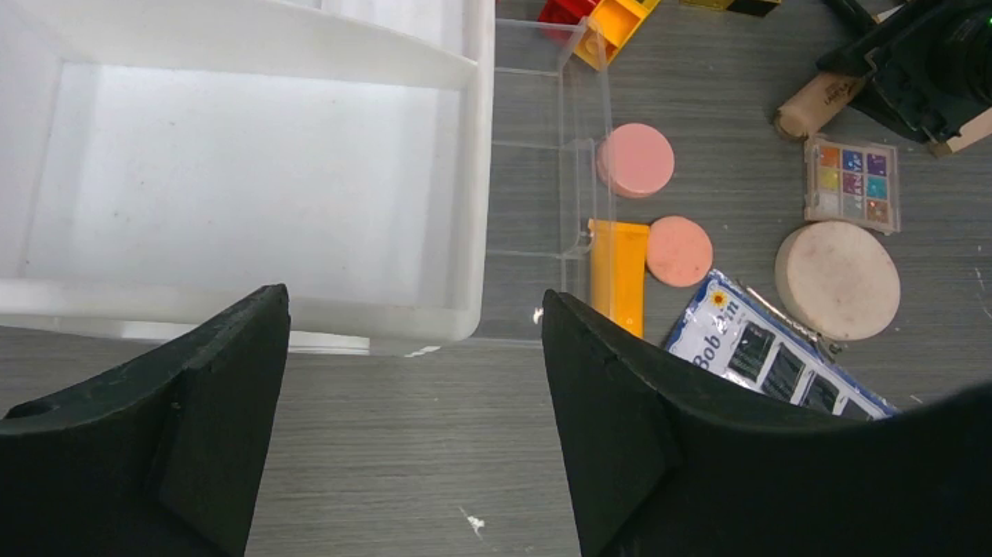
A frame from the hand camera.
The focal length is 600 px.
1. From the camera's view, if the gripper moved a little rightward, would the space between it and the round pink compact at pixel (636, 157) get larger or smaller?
Smaller.
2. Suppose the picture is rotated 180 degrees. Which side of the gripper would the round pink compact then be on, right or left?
Left.
